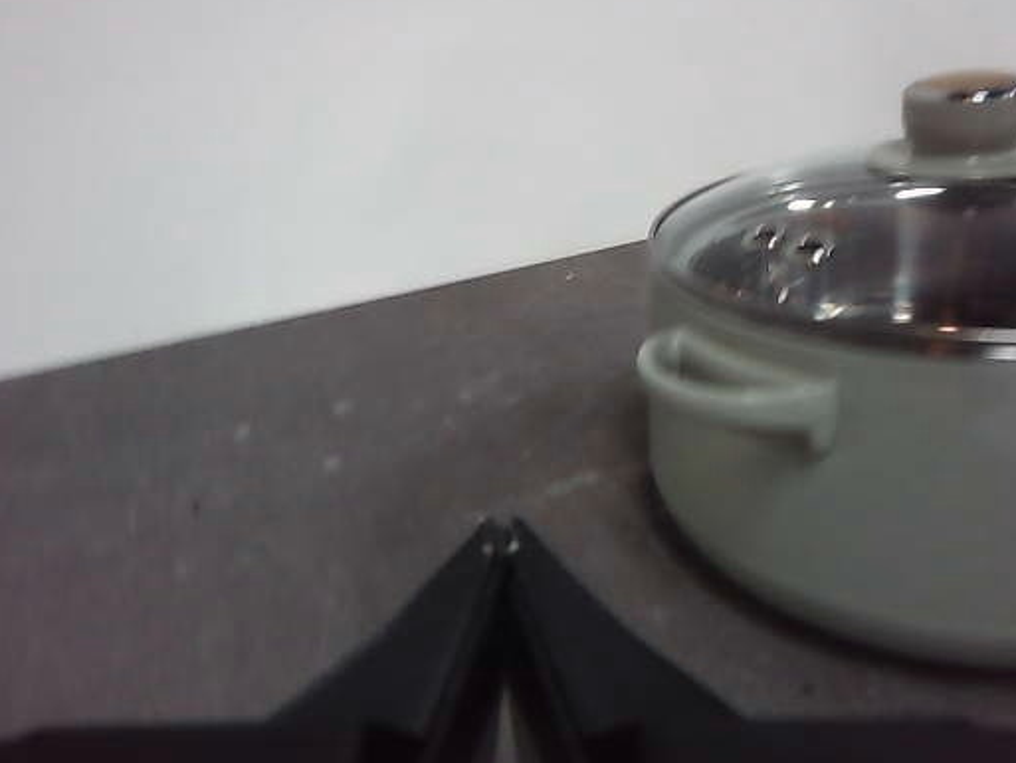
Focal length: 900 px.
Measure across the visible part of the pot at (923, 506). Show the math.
Physical size: about 18.8 cm
Edges: (878, 145), (878, 649)
Apparent size = 649 - 145 = 504 px
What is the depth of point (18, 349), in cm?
69.3
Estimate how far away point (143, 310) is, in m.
0.711
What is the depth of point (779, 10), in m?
0.778
